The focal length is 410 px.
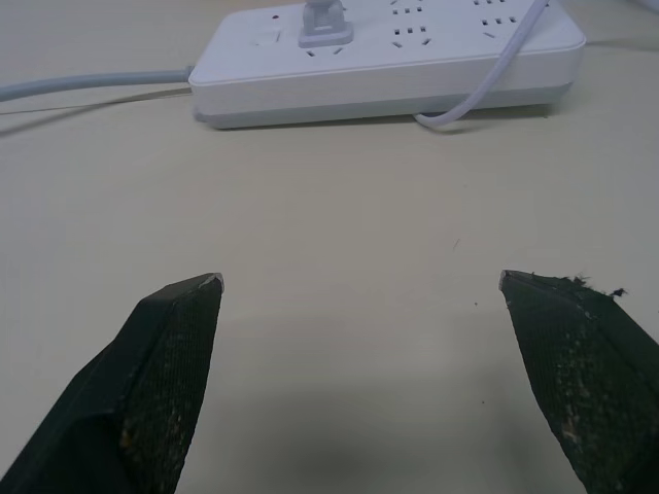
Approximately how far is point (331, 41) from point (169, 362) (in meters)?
0.186

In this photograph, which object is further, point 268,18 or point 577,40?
point 268,18

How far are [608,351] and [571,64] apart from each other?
161 millimetres

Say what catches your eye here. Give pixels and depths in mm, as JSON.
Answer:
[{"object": "power strip", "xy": [390, 51], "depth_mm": 193}]

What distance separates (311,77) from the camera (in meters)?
0.195

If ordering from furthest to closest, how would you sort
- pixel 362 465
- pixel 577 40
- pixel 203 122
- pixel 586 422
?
pixel 203 122 > pixel 577 40 > pixel 362 465 > pixel 586 422

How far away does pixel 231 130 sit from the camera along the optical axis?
225 millimetres

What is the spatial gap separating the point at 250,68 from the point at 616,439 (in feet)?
0.679

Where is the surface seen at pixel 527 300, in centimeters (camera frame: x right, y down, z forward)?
(4.3, 1.1, 8.8)

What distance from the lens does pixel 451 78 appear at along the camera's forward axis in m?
0.186

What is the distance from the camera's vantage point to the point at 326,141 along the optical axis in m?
0.206

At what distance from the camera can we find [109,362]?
0.204 feet

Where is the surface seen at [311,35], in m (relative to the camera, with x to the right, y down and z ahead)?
(-0.009, -0.110, 0.207)

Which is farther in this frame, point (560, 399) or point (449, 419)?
point (449, 419)

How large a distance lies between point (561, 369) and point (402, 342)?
0.158ft

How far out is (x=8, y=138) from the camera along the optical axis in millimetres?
243

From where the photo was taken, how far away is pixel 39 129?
247mm

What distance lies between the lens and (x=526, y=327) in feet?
0.289
